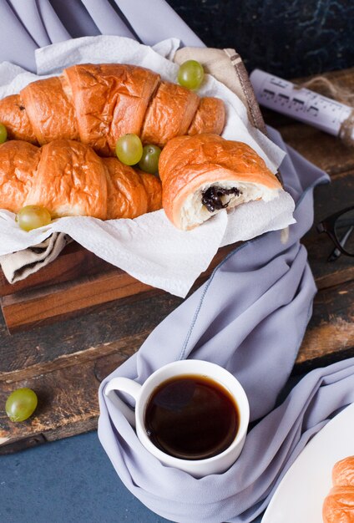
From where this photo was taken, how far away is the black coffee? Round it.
0.73 m.
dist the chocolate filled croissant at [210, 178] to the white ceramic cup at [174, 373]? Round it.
0.14 m.
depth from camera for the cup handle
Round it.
0.73 m.
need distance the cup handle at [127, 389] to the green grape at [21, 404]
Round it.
0.09 m.
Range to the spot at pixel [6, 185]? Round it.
0.78 m.
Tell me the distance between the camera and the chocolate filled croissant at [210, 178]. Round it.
0.76 m.
